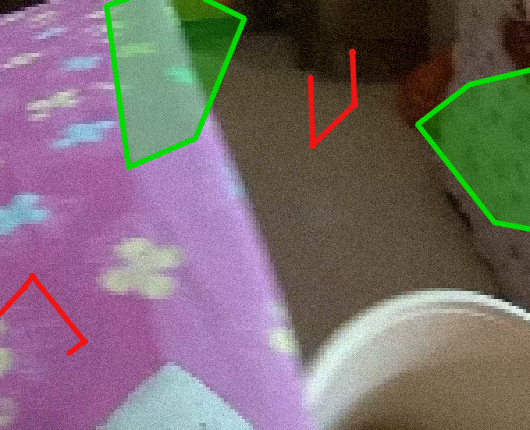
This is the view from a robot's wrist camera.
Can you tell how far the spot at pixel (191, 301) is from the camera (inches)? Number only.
8.3
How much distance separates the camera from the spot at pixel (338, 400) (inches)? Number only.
13.3
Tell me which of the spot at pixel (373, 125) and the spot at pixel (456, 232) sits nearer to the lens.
spot at pixel (456, 232)
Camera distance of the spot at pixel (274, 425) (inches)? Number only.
6.6
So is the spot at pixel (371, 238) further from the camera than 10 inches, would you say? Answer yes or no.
Yes.
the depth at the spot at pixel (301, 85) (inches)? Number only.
54.5
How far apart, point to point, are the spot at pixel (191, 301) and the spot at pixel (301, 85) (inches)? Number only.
49.6
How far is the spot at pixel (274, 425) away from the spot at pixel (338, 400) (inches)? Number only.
7.4
